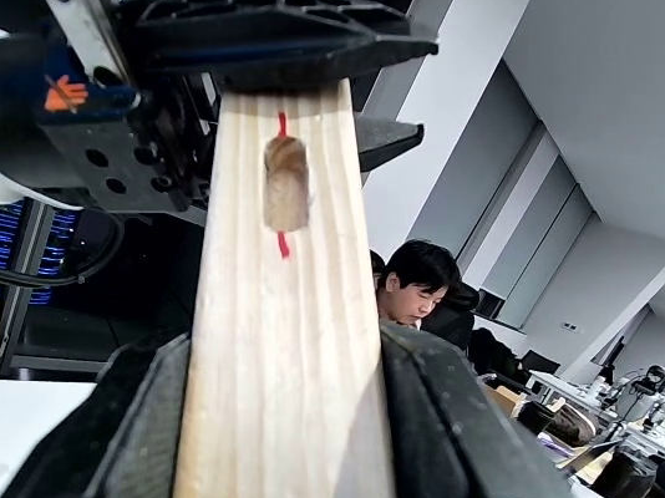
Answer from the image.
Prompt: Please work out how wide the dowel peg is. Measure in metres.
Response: 0.011 m

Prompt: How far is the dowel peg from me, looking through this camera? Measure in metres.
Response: 0.097 m

